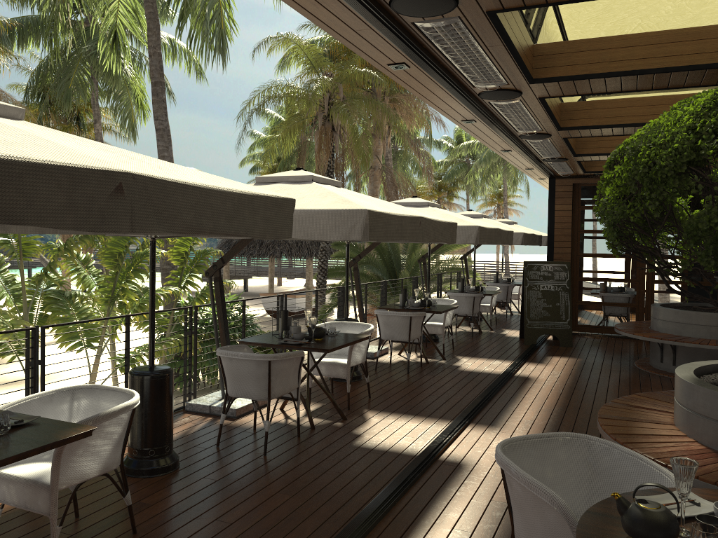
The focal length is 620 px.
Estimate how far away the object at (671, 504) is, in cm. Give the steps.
Edges: (636, 496), (713, 510)
True span ≈ 26.7 cm
Span in the image = √((713 − 636)² + (510 − 496)²) = 78 px
Depth = focal length × true span ÷ span in the image = 620 × 26.7 ÷ 78 = 212.2 cm
